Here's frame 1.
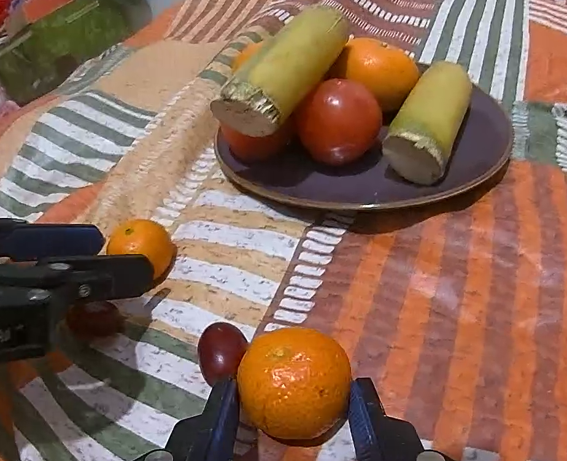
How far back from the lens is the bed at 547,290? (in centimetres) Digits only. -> 13
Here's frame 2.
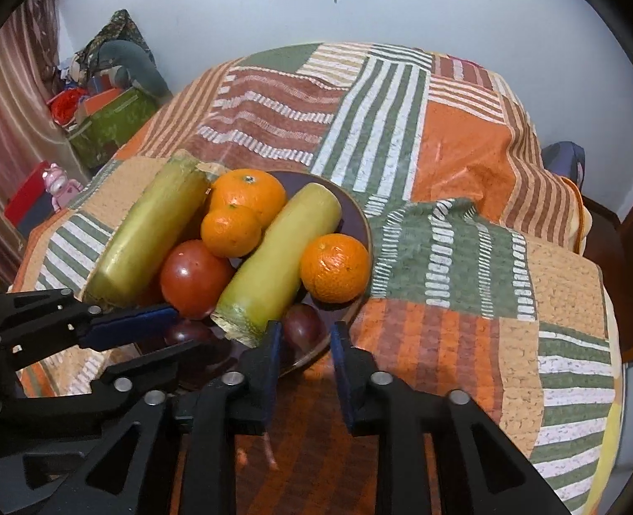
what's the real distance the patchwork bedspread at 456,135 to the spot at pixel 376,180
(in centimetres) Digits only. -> 11
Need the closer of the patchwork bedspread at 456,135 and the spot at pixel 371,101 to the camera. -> patchwork bedspread at 456,135
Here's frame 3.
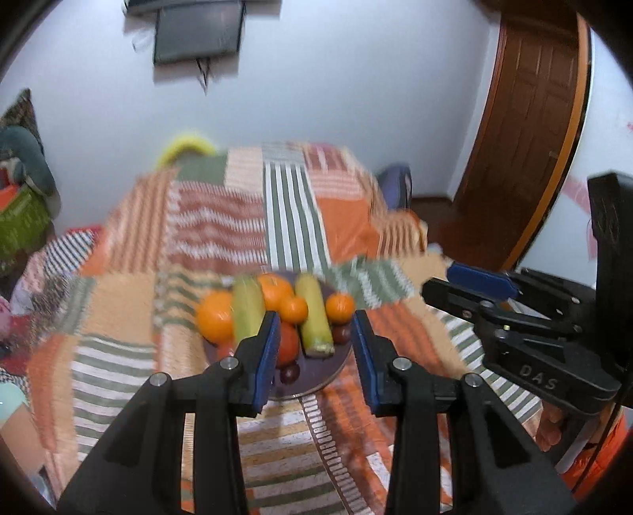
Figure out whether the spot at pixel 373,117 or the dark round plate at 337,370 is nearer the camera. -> dark round plate at 337,370
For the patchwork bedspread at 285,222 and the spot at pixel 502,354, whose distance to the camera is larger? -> patchwork bedspread at 285,222
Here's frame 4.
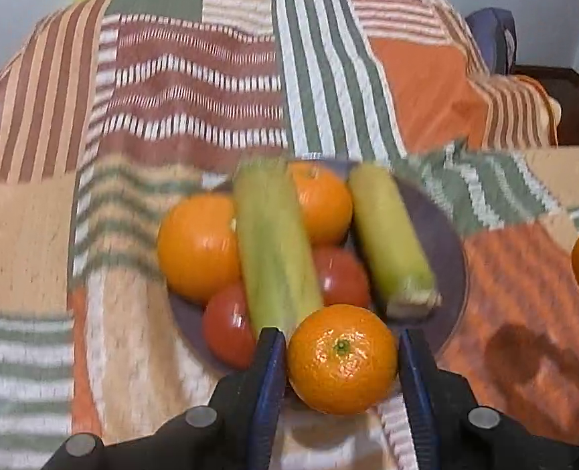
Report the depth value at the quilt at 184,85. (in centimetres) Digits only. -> 33
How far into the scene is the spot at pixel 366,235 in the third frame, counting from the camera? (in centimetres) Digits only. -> 44
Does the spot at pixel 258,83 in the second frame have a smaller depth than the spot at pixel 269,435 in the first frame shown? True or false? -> False.
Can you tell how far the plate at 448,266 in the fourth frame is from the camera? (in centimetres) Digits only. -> 25
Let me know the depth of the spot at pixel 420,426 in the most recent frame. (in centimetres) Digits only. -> 8
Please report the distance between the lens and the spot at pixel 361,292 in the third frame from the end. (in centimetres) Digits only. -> 14
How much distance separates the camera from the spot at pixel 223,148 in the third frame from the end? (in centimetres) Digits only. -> 25
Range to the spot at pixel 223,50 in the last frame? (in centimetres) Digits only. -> 39
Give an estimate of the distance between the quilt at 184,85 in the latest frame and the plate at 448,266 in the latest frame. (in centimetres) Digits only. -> 26
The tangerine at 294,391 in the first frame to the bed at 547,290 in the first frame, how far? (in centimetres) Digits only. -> 12
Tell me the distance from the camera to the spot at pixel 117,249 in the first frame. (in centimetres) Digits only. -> 17
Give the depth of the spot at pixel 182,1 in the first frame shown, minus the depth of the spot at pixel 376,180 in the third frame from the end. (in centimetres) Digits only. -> 20
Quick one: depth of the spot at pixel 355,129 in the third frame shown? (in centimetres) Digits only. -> 129
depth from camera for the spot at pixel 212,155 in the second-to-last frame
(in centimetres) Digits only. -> 49
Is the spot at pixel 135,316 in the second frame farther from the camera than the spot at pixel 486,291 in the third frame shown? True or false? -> False.
